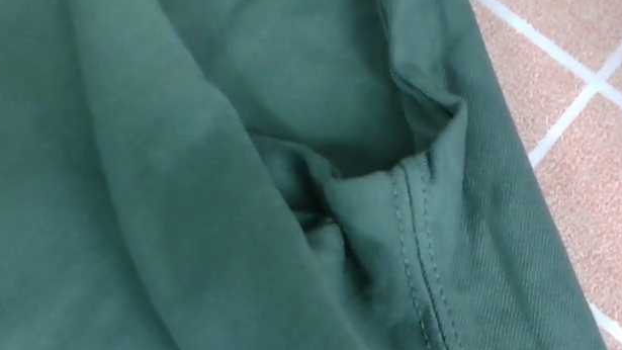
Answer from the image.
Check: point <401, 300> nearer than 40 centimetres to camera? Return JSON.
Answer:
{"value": true}
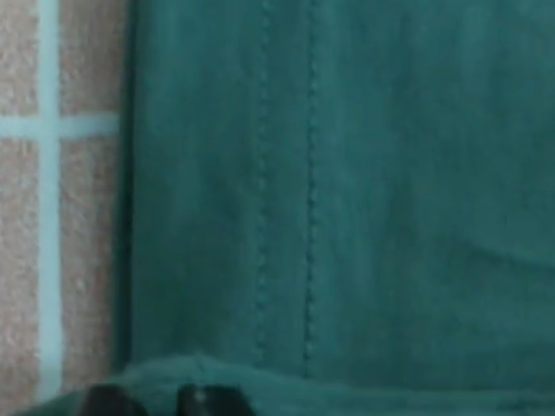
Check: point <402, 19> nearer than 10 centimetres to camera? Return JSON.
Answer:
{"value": false}
